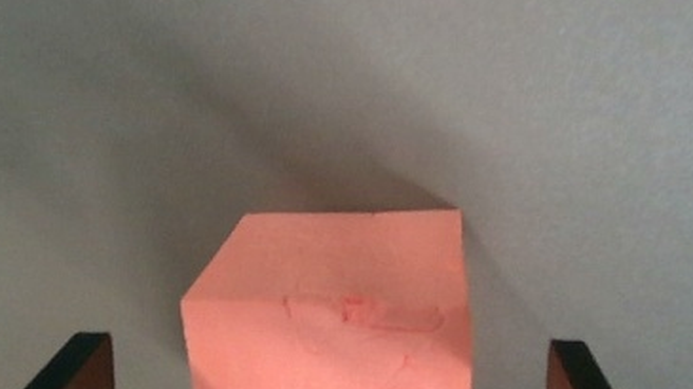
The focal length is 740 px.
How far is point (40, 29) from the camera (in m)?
0.201
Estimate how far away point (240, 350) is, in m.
0.146
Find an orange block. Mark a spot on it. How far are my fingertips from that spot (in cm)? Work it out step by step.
Where the fingertips would meet: at (331, 381), depth: about 16.4 cm
Orange block: at (327, 321), depth: about 14.2 cm
Forward = object depth - fingertip depth = 14.2 - 16.4 = -2.2 cm
Right of the fingertips: about 0.1 cm
Down from the fingertips: about -2.0 cm
Distance = sqrt(forward^2 + right^2 + down^2) = sqrt((-2.2)^2 + 0.1^2 + (-2.0)^2) = 3.0 cm
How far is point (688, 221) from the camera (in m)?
0.198
